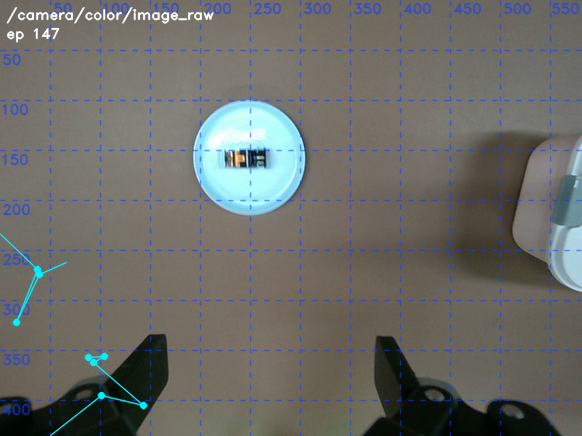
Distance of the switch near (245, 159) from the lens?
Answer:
approx. 58 cm
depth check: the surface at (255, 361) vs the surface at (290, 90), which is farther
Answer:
the surface at (255, 361)
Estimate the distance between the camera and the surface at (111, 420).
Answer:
approx. 9 cm
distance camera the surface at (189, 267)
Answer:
approx. 64 cm
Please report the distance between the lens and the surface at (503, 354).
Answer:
approx. 65 cm
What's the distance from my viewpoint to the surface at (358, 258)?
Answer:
approx. 63 cm
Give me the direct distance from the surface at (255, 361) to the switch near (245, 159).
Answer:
approx. 38 cm
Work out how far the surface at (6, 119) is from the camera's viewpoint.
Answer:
approx. 60 cm
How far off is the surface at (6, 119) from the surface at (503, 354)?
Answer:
approx. 98 cm
